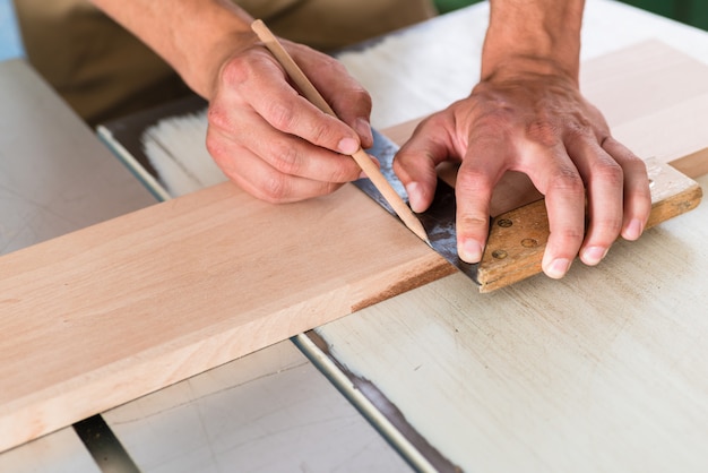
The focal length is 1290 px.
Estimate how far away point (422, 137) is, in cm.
73.1
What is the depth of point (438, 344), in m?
0.632
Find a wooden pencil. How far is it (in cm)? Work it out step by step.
Position in the image: (328, 110)
Edges: (253, 22), (428, 243)
Apparent size = sqrt((428 - 253)^2 + (243 - 22)^2) = 282 px
Actual size: about 15.5 cm
Distance = focal length * actual size / apparent size = 1290 * 15.5 / 282 = 70.9 cm
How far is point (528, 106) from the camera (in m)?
0.725
